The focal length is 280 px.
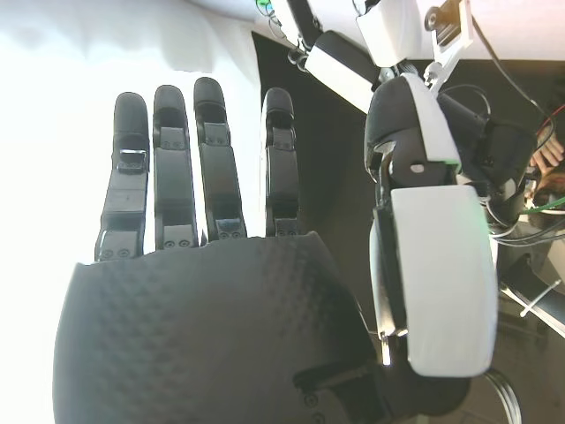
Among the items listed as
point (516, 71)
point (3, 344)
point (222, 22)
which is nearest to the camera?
point (3, 344)

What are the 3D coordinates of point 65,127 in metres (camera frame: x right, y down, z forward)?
(-0.286, -0.132, 0.355)

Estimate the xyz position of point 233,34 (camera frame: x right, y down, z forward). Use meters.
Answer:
(-0.096, -0.368, 0.524)

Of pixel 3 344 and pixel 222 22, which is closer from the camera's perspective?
pixel 3 344

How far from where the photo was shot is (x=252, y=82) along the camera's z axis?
1.847ft

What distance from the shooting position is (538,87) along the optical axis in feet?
2.39

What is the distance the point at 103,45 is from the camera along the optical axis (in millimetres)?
360

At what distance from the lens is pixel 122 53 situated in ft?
1.24

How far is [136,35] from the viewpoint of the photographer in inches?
15.29

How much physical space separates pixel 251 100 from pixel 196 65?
0.410 feet

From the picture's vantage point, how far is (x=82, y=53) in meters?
0.34

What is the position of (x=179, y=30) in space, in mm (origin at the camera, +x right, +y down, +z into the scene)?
(-169, -320, 441)

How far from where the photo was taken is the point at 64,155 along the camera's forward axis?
1.193ft

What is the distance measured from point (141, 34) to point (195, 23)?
11.1 cm

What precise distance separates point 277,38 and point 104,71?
398mm

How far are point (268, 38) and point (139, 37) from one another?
0.32 metres

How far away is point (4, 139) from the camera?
0.31m

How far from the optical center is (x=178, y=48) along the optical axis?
1.451 ft

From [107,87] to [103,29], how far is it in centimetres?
7.4

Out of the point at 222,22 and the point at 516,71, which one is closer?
the point at 222,22

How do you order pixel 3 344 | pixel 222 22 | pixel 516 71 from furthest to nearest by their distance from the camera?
pixel 516 71, pixel 222 22, pixel 3 344

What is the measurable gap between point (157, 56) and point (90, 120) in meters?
0.14
